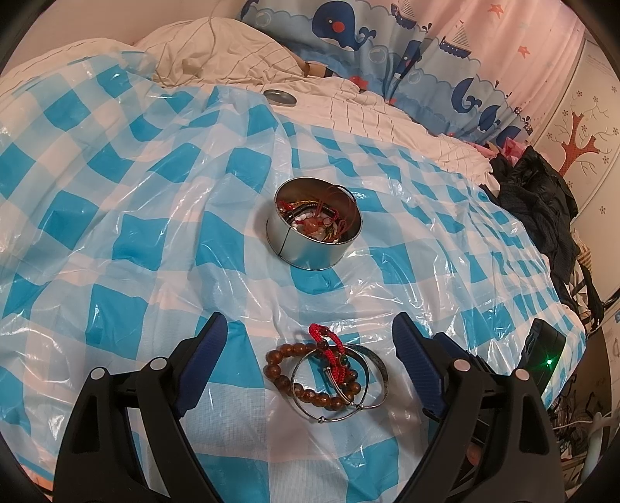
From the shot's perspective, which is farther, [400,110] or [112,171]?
[400,110]

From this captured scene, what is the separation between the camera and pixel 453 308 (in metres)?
0.27

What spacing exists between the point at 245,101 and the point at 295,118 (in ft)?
0.73

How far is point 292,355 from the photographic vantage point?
0.18 meters

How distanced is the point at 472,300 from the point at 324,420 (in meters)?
0.28

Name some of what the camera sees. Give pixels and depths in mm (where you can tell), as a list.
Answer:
- blue-checked plastic sheet [116,240]: 182 mm
- red cord bracelet [329,348]
- brown bead bracelet [306,391]
- round tin [314,244]: 227 mm

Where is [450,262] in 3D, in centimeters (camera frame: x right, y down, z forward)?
(20.5, 1.5, 29.8)

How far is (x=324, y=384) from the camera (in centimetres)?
17.3

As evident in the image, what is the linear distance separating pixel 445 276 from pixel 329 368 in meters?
0.21

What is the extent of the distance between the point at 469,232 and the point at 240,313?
0.45 meters

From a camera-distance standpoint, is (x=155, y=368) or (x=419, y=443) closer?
(x=155, y=368)

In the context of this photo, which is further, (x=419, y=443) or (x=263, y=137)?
(x=263, y=137)

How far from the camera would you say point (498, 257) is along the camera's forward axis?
379 millimetres

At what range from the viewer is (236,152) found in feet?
0.87

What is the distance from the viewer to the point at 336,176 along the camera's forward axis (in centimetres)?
36.1

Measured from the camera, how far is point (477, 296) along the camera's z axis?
1.023 feet

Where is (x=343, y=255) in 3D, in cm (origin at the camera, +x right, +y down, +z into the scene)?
(4.2, 0.5, 28.1)

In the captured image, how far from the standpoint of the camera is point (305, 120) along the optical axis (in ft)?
1.74
